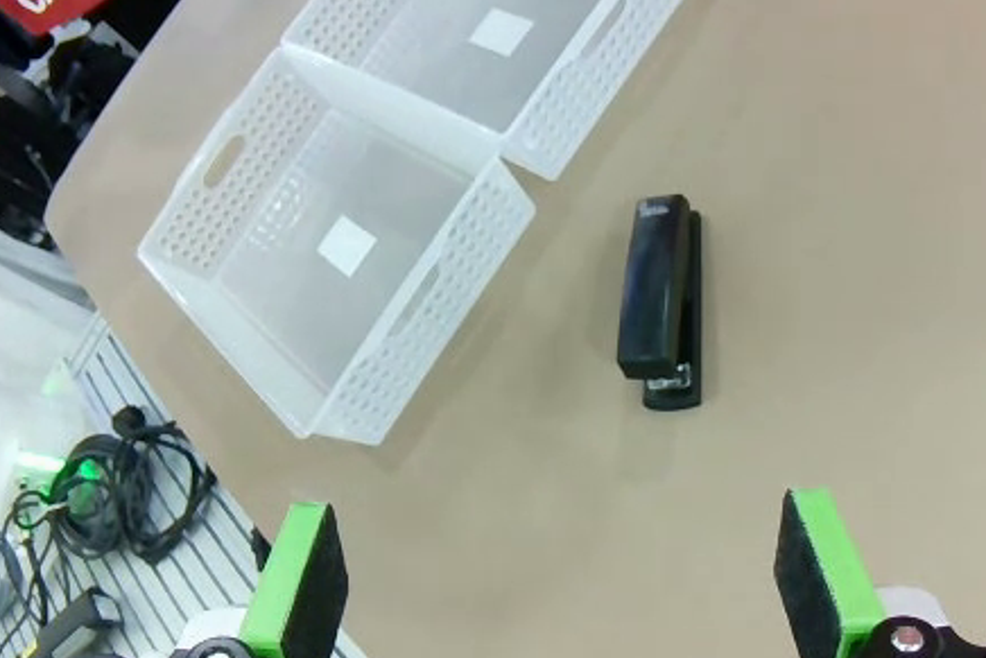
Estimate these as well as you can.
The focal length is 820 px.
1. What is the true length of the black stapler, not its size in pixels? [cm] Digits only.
11.9
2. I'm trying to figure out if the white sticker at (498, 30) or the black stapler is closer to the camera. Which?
black stapler
